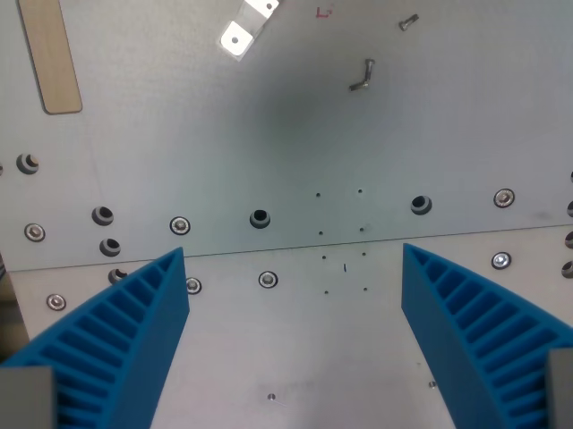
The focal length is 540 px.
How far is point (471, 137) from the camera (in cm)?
35.7
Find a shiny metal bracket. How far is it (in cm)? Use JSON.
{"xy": [246, 27], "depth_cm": 32.6}
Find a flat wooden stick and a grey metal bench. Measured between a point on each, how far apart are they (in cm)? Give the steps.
Flat wooden stick: pixel (50, 54), depth ~ 33.0 cm
Grey metal bench: pixel (295, 135), depth ~ 35.4 cm
Offset across the image ~ 15.5 cm
Depth offset = 35.4 - 33.0 = 2.4 cm
Total distance = sqrt(offset across the image**2 + depth offset**2) = sqrt(15.5**2 + 2.4**2) = 15.7 cm
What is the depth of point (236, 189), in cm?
37.0
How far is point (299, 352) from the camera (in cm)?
42.7
